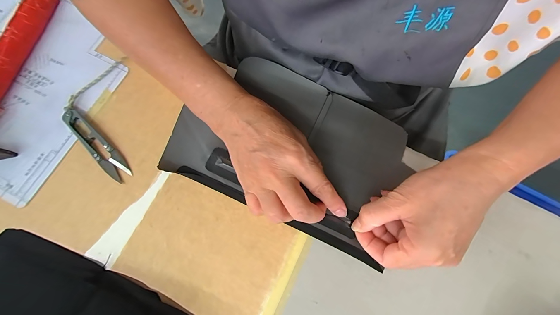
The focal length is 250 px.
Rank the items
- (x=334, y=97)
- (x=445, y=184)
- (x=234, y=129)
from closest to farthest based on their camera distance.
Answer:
(x=445, y=184) < (x=234, y=129) < (x=334, y=97)

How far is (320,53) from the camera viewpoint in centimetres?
22.3

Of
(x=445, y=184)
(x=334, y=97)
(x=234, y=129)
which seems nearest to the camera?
(x=445, y=184)

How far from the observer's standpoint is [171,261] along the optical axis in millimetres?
252

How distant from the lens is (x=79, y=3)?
9.58 inches

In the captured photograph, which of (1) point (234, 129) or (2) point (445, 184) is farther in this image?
(1) point (234, 129)

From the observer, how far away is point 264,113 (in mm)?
240

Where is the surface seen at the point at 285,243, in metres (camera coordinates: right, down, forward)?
(0.006, 0.090, 0.258)

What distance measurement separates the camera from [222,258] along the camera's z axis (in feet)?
0.831

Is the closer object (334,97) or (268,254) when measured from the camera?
(268,254)

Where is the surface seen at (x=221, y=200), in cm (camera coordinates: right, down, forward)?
(-6.3, 4.7, 26.9)

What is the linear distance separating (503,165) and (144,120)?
0.351 meters

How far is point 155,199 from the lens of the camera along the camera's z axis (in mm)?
267

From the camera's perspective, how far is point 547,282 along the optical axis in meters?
0.250

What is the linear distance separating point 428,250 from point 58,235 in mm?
349

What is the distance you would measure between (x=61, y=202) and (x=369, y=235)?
326 millimetres

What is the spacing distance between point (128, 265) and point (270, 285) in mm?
146

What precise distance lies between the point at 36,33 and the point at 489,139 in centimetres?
50.4

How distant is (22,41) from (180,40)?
0.209 m

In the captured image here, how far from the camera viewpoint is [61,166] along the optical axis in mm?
274

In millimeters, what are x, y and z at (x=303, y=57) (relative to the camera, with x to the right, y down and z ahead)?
(28, -118, 290)

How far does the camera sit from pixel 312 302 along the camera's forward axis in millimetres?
245

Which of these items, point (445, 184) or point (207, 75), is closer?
point (445, 184)
